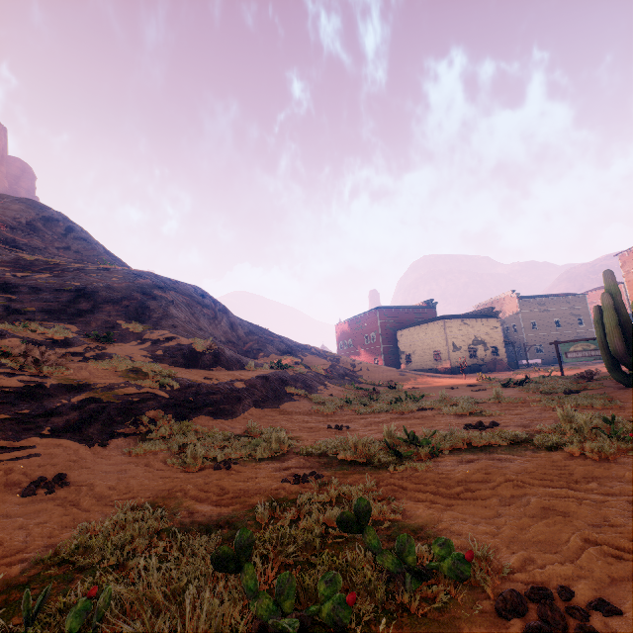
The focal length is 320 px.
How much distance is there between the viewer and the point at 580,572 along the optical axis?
6.82 feet

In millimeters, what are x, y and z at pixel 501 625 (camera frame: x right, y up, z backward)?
(1012, -1686, -1727)

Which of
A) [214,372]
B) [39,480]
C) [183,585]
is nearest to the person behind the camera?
[183,585]

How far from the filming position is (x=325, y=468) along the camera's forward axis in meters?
4.83

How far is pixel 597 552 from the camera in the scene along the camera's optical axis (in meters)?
2.27

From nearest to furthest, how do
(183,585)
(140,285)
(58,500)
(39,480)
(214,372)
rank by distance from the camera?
(183,585), (58,500), (39,480), (214,372), (140,285)

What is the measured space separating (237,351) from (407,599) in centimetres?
2457

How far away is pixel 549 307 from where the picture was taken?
174 feet

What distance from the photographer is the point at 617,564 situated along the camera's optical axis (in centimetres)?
213

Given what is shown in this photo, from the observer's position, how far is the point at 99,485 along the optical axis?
4520mm

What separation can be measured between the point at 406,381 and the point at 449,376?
5.88 m

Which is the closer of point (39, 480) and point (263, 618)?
point (263, 618)

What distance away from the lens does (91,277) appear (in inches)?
726

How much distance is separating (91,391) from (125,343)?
5.87 m

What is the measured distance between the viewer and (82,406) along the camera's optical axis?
7078 mm

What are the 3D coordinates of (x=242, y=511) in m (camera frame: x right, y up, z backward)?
(-0.81, -2.14, -3.47)

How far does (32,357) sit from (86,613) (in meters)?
9.07

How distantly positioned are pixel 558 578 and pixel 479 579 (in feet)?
1.73

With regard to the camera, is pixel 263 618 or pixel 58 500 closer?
pixel 263 618

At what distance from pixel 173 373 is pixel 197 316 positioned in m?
13.1

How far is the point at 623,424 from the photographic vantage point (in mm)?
5762

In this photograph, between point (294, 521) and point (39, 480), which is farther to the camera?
point (39, 480)

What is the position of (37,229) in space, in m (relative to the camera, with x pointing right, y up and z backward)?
(-24.35, 7.54, -27.58)
